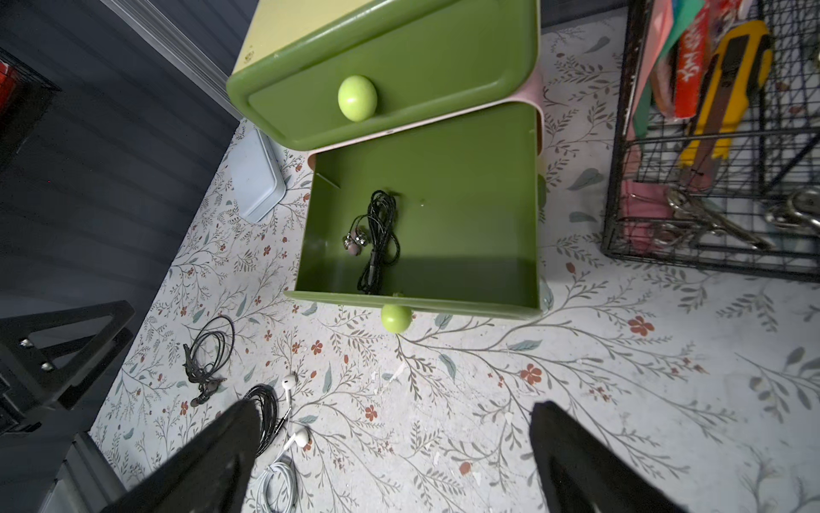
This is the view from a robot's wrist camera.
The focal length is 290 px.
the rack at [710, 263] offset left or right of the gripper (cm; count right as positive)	24
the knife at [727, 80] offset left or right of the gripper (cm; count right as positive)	27
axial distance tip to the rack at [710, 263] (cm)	13
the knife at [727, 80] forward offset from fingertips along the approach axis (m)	0.21
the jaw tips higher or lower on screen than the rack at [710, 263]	lower
